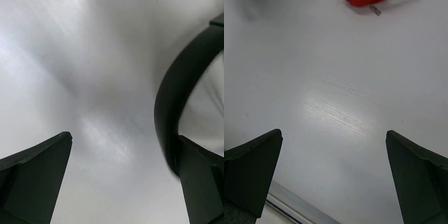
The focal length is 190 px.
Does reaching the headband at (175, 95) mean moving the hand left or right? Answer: right
